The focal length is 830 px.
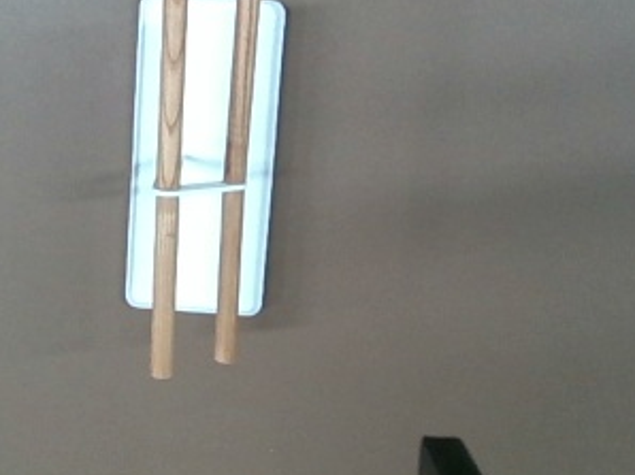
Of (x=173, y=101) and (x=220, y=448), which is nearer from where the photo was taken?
(x=173, y=101)

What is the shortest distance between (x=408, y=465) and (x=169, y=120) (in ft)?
1.207

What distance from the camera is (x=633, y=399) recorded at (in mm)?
696

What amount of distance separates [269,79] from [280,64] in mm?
15

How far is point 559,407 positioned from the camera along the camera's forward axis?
69.3 centimetres

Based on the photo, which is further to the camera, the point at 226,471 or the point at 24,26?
the point at 226,471

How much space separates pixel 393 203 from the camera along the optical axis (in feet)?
2.100

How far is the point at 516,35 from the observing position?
2.016 ft

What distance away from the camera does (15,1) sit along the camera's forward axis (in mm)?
577

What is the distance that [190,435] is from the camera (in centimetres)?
67.7

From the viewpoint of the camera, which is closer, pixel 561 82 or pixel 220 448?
pixel 561 82

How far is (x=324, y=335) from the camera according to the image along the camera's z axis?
663 millimetres

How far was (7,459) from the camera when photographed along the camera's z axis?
26.37 inches

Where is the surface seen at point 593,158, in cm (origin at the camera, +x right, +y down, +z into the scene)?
(20.6, -6.1, 64.3)

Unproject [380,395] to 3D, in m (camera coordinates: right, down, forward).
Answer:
(0.048, 0.124, 0.679)

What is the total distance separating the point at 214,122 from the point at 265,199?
2.77 inches

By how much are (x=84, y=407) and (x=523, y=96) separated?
1.378ft

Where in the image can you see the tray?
(258, 162)
